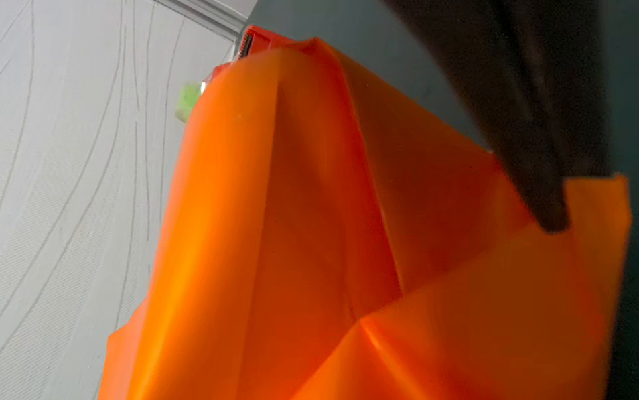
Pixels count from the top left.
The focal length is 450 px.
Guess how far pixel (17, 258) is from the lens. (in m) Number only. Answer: 0.465
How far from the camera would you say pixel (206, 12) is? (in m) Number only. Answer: 0.732
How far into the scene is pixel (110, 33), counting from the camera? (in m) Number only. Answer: 0.645
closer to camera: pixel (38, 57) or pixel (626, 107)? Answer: pixel (626, 107)
